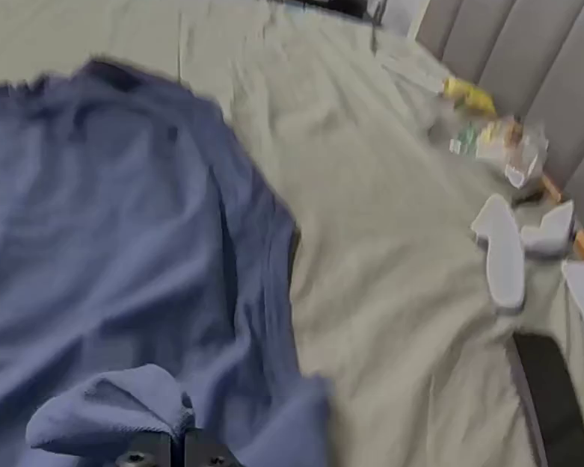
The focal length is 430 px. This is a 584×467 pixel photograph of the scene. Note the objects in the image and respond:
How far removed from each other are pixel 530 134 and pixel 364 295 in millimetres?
497

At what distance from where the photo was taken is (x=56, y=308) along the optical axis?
0.227 m

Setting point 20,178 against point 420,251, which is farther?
point 420,251

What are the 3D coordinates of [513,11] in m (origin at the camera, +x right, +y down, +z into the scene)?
(0.467, -0.431, 0.721)

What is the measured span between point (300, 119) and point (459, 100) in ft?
1.282

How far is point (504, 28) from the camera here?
74.9 cm

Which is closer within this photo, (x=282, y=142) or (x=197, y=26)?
(x=282, y=142)

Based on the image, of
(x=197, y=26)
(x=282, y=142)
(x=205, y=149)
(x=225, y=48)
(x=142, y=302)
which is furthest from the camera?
(x=197, y=26)

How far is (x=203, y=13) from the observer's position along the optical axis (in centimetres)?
74.6

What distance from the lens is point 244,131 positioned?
446 millimetres

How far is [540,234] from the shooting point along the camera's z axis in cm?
47.5

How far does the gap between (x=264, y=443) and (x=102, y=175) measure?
24.6 centimetres

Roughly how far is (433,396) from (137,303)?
213 millimetres

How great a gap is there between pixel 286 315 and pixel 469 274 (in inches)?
8.26

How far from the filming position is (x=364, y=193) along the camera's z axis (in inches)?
16.98

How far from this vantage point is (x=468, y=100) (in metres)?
0.748

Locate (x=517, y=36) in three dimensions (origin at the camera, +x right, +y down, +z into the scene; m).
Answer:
(0.461, -0.375, 0.717)

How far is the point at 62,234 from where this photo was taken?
26.9 cm

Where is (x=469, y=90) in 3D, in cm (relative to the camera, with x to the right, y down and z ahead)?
(35.1, -26.8, 75.6)

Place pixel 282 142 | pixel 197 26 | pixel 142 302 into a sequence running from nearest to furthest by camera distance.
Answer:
pixel 142 302
pixel 282 142
pixel 197 26

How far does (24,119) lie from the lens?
346mm

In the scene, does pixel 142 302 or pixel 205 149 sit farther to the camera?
pixel 205 149

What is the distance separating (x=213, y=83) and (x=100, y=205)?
0.274 meters
